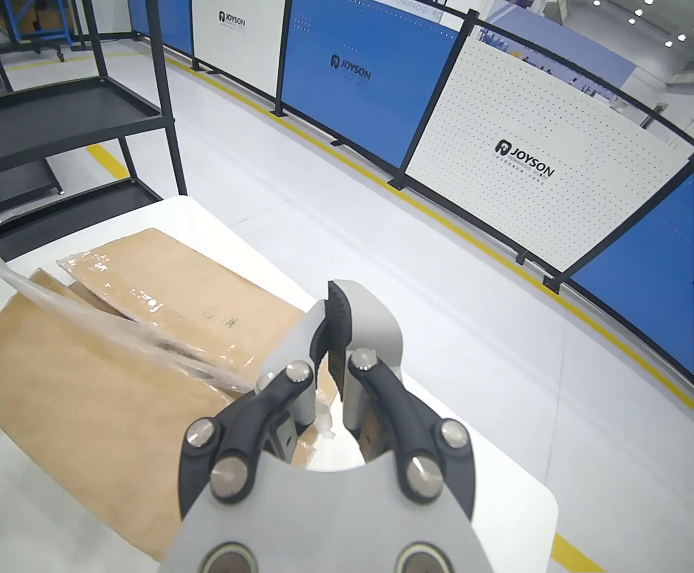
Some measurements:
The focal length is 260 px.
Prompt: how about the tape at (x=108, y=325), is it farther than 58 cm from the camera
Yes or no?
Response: no

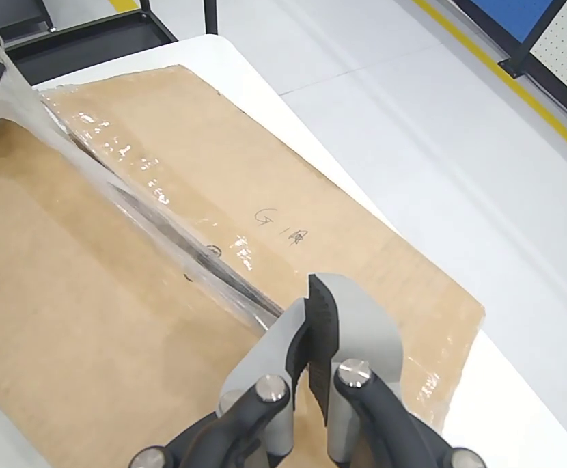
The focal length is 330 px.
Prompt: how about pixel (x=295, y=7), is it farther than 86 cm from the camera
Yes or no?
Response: yes

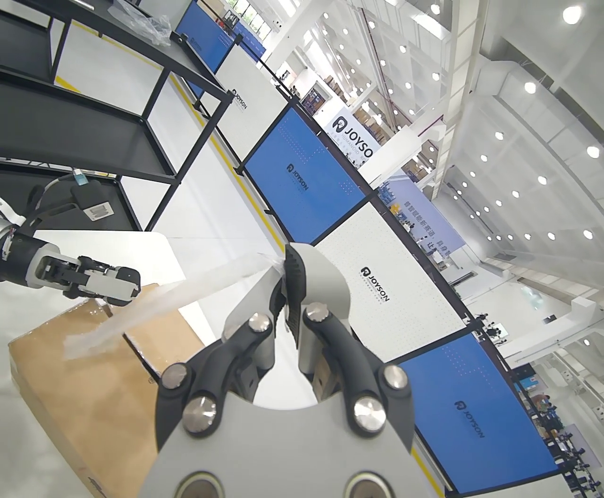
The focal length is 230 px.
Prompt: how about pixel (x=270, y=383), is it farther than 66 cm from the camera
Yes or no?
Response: yes

